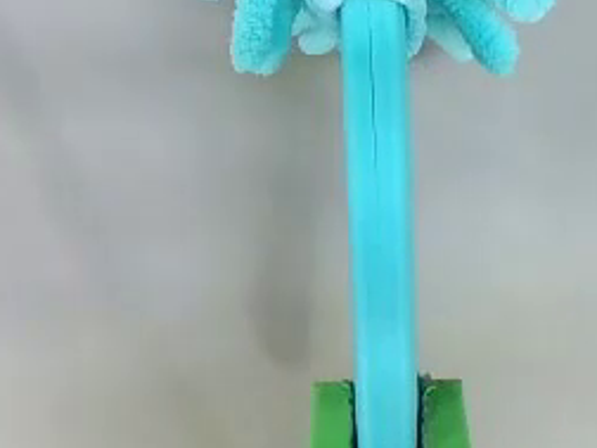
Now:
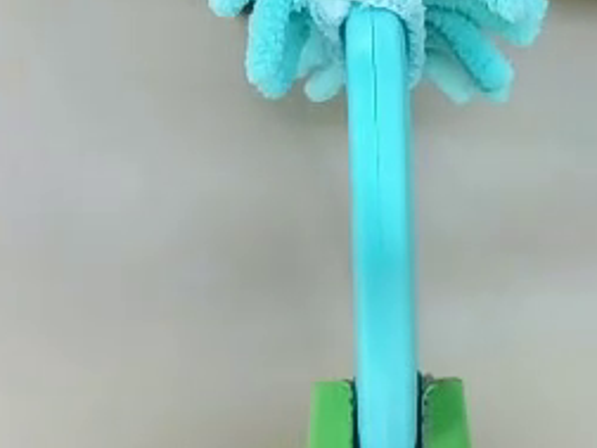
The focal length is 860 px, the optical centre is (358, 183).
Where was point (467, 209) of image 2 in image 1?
[209, 147]
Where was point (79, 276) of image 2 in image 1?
out of view
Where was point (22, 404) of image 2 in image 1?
out of view
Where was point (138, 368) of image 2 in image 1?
out of view
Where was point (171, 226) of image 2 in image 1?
out of view
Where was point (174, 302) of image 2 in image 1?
out of view
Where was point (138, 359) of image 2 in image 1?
out of view
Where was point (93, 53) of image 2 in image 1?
out of view
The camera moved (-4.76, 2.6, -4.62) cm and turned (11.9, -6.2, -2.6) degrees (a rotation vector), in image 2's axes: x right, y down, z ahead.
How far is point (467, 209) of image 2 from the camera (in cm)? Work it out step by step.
In image 1: (209, 147)
Lens distortion: small
Without the rotation = (209, 147) rotated by (-11.9, 6.2, 2.6) degrees = (300, 322)
Parallax in x = 300 - 467 = -167 px
Pixels from centre = 300 - 358 = -58 px
Depth = (focal length · move right - pixels from centre · move ahead) / parallax = (860 · (-4.76) - (-58) · (-4.62)) / (-167) = (-4093.6 - 267.96) / (-167) = -4361.56 / (-167) = 26.1 cm
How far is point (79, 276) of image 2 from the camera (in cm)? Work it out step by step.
In image 1: out of view, so can't triangulate
Depth by eye ≈ 25.6 cm
